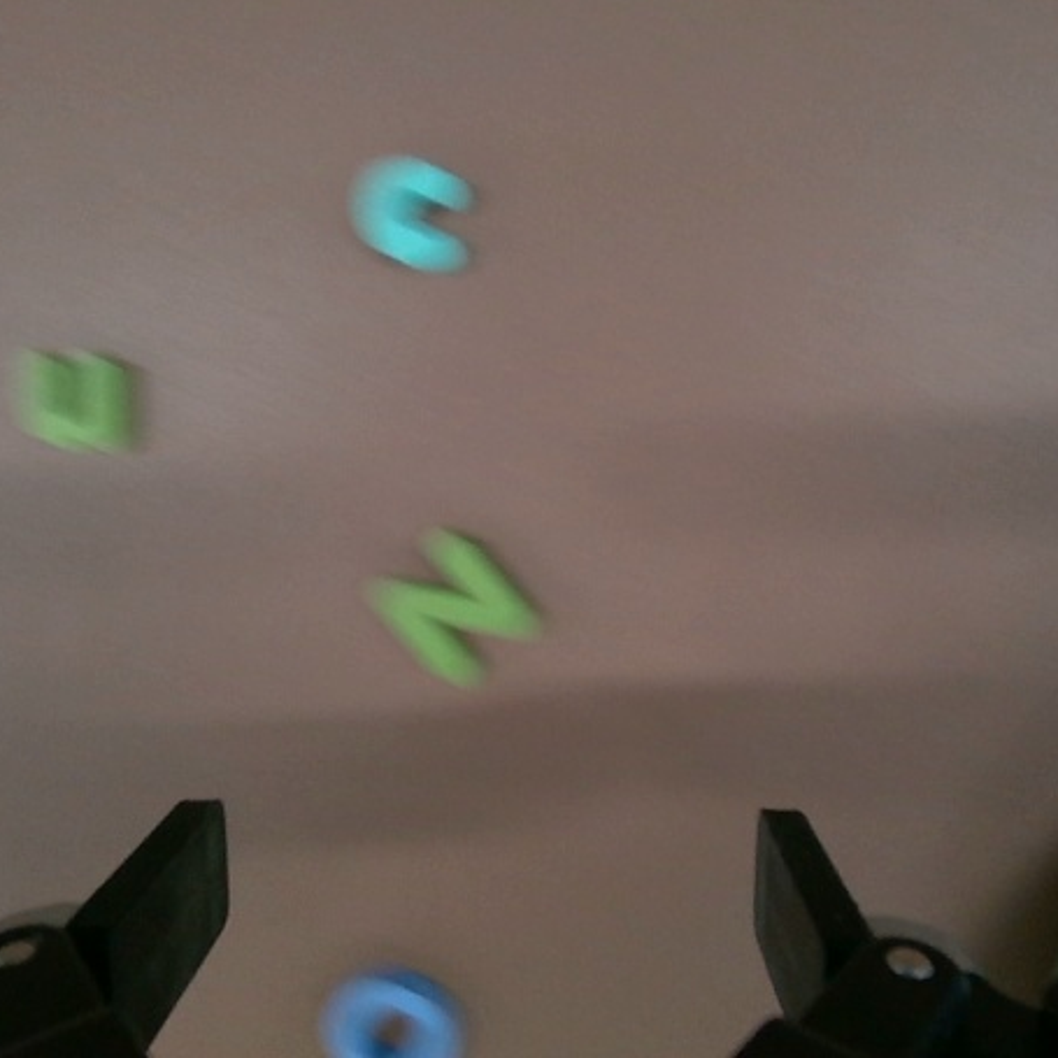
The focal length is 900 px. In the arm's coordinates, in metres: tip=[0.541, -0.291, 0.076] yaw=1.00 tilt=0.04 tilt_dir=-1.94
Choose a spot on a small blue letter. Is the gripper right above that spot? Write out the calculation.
Small blue letter: pixel (394, 196)
Spot straight below the gripper: (522, 710)
Gap right in the image ≈ -0.028 m
Gap up in the image ≈ 0.135 m
Image right, in the arm's axes = (cos(yaw), sin(yaw)) = (cos(1.00), sin(1.00)) = (0.540, 0.841)
Image up, in the arm's axes = (-sin(yaw), cos(yaw)) = (-0.841, 0.540)
Move = gap right * image right + gap up * image up = -0.028 * (0.540, 0.841) + 0.135 * (-0.841, 0.540) = (-0.129, 0.049) m
New position = tip + move = (0.541, -0.291) + (-0.129, 0.049) = (0.412, -0.242) m
Length of the move = sqrt((-0.129)^2 + 0.049^2) = 0.138 m
Lined up (within 0.02 m)? 0.138 >= 0.02, so no
